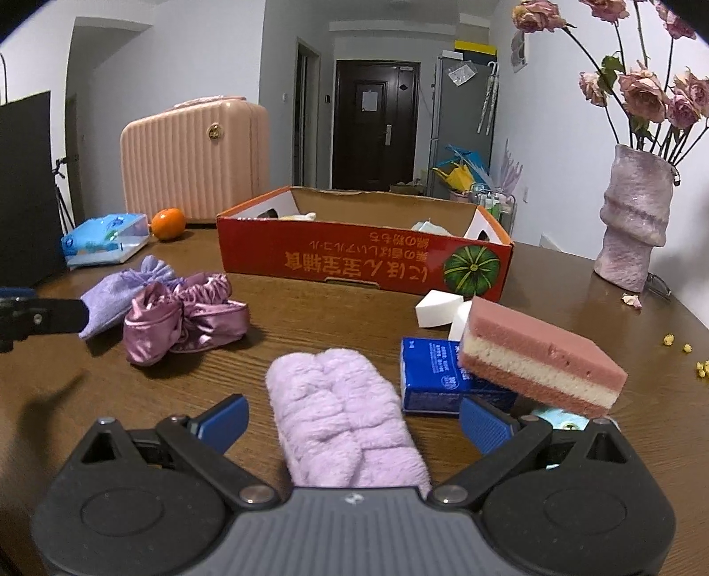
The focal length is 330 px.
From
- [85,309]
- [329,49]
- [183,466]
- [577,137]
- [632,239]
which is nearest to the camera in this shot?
[183,466]

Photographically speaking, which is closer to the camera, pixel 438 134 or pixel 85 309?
pixel 85 309

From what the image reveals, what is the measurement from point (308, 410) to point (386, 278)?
0.735ft

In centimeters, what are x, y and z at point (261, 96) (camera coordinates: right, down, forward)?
(-81.3, -192.0, 227.7)

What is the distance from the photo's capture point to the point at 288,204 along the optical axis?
52.7 cm

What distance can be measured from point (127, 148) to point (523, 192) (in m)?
1.907

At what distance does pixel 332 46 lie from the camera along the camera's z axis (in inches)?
137.93

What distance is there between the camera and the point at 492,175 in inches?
95.72

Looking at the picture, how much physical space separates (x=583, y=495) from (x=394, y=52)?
5123 mm

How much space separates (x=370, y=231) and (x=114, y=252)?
39.4cm

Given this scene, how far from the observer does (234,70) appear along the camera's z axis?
2.100 metres

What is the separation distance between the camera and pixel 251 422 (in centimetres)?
19.4

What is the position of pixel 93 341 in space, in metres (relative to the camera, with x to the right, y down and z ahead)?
(-0.256, 0.022, 0.247)

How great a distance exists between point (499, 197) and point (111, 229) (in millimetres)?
1956

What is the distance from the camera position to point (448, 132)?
254.0 cm

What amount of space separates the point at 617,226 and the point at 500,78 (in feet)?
8.718

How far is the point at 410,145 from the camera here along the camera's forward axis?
4.201 meters

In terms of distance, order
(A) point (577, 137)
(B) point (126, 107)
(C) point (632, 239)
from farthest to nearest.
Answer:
1. (B) point (126, 107)
2. (A) point (577, 137)
3. (C) point (632, 239)

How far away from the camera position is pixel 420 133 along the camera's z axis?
13.391 feet

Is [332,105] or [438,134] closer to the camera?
[438,134]

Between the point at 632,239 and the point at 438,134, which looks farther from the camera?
the point at 438,134

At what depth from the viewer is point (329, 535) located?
0.149 feet

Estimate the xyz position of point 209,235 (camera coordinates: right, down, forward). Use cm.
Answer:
(-25.3, -14.5, 51.9)
